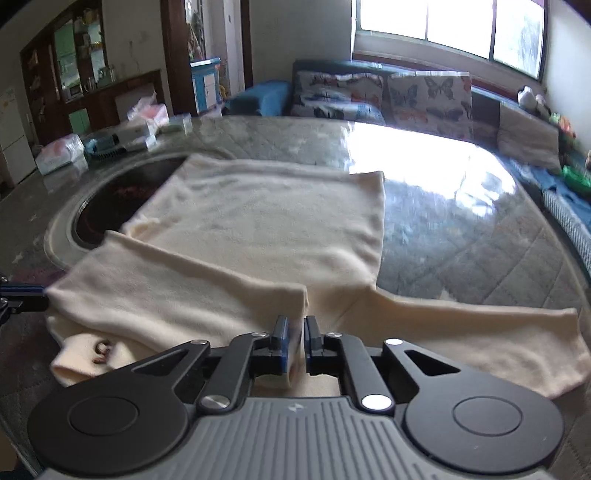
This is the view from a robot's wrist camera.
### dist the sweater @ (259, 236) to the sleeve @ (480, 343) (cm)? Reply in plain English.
It comes to 20.7 cm.

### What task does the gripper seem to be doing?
Folding a garment

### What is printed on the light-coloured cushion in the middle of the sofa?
It has a butterfly print on it.

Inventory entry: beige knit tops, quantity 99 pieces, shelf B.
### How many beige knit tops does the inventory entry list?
99 pieces

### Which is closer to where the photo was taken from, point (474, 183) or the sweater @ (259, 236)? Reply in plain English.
That's the sweater @ (259, 236).

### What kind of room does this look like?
It looks like a living area in a home, with a sofa under a window.

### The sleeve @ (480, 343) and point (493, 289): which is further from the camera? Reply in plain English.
Point (493, 289), I'd say.

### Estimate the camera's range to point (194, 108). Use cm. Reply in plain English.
About 231.2 cm from the camera.

